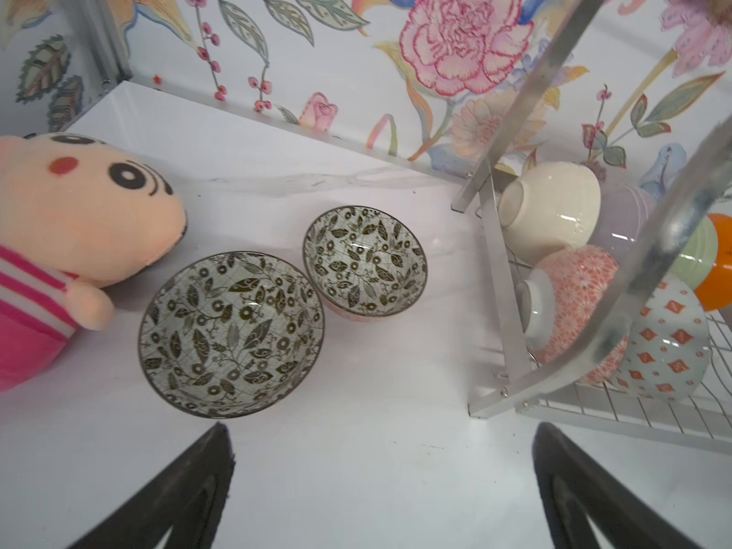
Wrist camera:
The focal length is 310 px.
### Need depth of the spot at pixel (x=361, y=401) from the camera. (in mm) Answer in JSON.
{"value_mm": 271}

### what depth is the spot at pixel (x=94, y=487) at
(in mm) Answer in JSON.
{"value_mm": 209}

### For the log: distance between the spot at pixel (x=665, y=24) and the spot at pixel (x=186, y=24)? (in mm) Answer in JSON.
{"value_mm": 592}

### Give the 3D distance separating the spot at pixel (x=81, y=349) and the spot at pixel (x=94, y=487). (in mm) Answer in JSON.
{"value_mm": 92}

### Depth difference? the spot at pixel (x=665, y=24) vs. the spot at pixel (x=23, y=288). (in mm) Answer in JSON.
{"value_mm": 145}

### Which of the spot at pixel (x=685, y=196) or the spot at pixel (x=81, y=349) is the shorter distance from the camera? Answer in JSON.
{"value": "spot at pixel (x=685, y=196)"}

